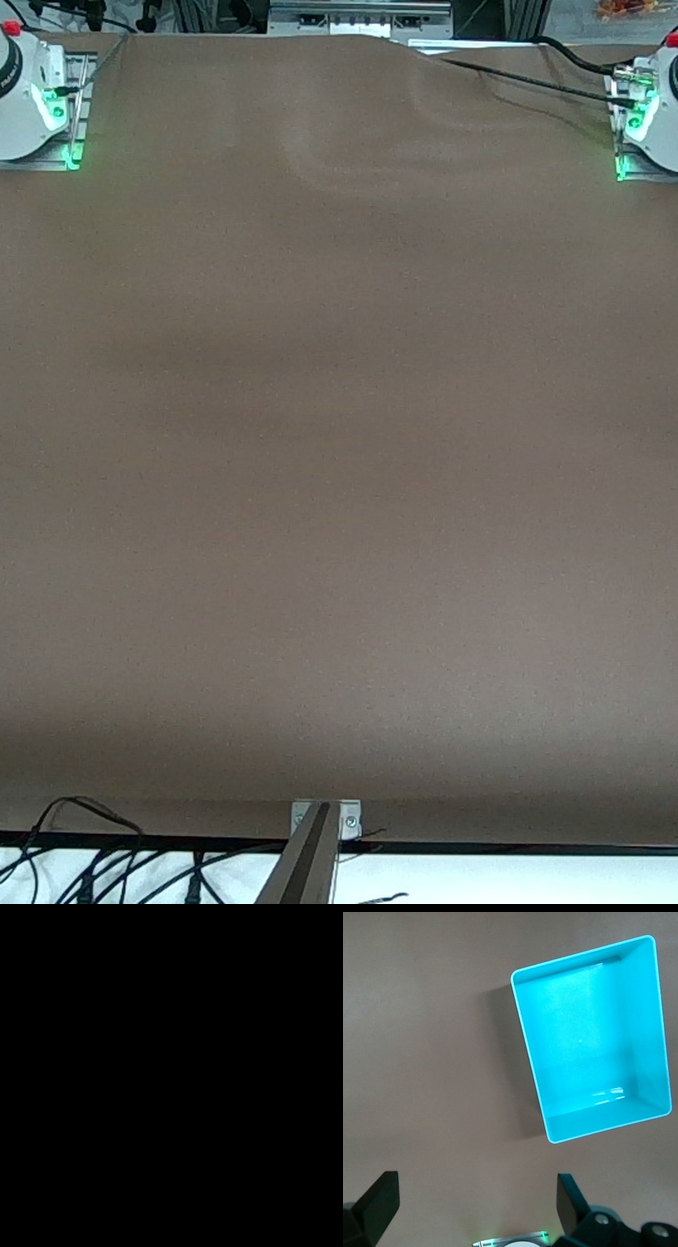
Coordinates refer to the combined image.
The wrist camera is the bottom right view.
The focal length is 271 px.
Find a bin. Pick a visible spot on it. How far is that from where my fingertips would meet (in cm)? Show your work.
Where the fingertips would meet: pixel (480, 1179), depth: about 16.4 cm
Bin: pixel (608, 1121), depth: about 52.9 cm
Ahead = object depth - fingertip depth = 52.9 - 16.4 = 36.5 cm
Right of the fingertips: about 22.8 cm
Down from the fingertips: about 2.1 cm
Distance = sqrt(ahead^2 + right^2 + down^2) = sqrt(36.5^2 + 22.8^2 + 2.1^2) = 43.1 cm
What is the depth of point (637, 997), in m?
0.511
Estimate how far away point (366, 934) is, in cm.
51.2
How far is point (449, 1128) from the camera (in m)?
0.610
